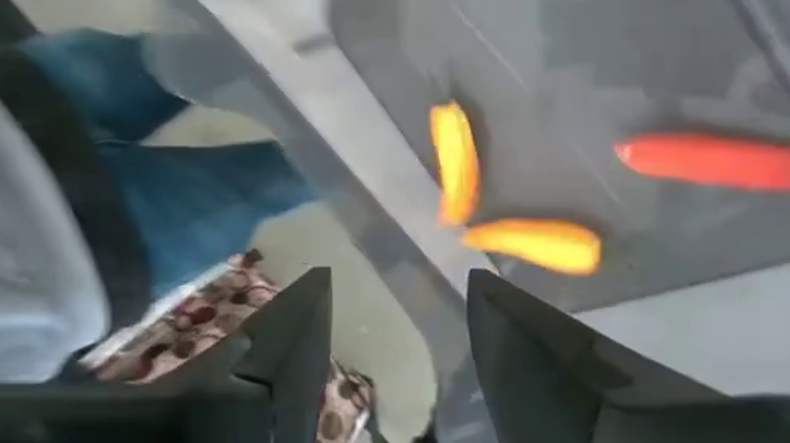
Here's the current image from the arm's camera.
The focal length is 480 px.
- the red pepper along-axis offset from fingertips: 0.048 m
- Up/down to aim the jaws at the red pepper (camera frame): up
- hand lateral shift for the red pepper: right: 0.097 m
